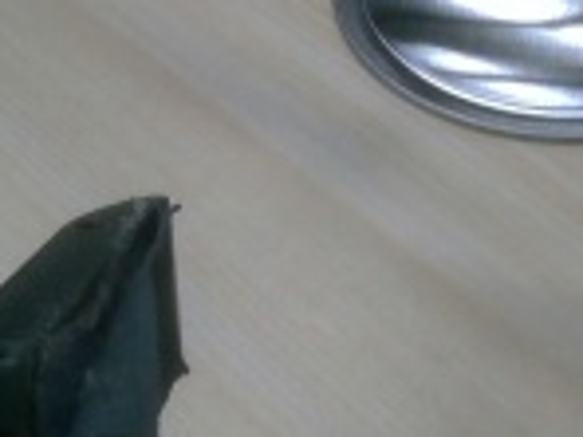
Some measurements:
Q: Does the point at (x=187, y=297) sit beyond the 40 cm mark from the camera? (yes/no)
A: No.
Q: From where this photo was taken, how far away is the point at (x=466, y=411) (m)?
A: About 0.19 m.
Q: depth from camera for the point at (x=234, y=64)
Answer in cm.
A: About 26 cm.
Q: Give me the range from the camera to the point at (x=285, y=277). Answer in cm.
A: About 21 cm.
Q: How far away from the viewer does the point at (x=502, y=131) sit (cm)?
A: About 23 cm.
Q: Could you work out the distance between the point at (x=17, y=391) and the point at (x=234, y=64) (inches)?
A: About 8 in.
